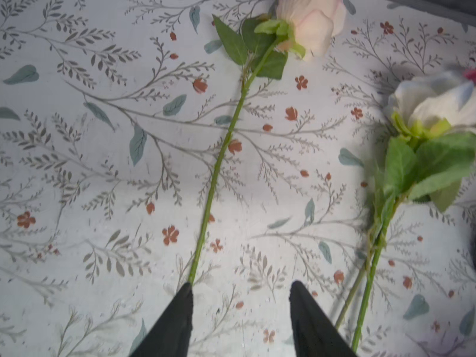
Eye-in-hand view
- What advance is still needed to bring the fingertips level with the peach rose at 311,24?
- 19 cm forward.
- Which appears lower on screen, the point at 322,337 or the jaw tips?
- The point at 322,337 is lower in the photo.
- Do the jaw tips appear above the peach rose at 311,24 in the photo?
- No.
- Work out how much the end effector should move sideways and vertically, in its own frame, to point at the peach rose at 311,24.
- Move 7 cm to the right and 13 cm up.
